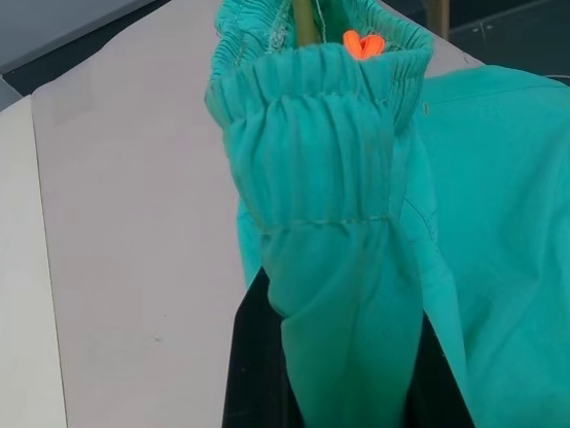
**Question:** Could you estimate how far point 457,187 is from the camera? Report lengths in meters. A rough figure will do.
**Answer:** It's 0.26 meters away.

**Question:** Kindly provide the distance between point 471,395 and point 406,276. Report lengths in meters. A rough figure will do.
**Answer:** About 0.16 meters, straight-line.

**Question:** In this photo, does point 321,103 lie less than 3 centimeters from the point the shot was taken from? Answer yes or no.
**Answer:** no

